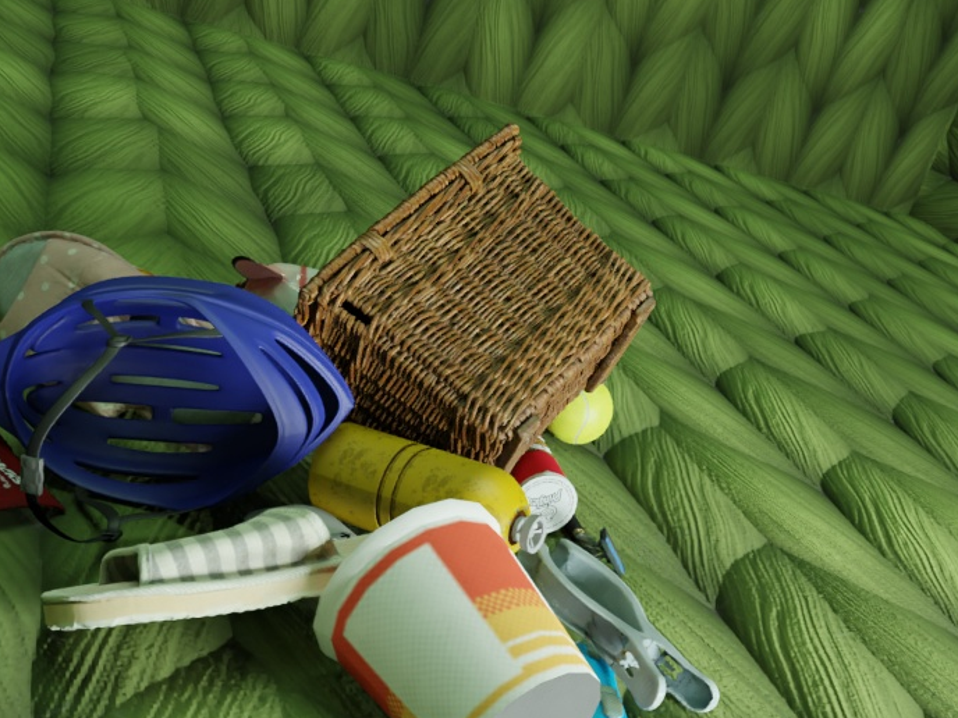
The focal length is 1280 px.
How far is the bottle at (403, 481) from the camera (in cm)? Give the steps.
Edges: (314, 451), (529, 515)
True size ≈ 15.3 cm
Size in pixels = √((529 − 314)² + (515 − 451)²) = 224 px
Distance from the camera = focal length × true size ÷ size in pixels = 1280 × 15.3 ÷ 224 = 87.4 cm
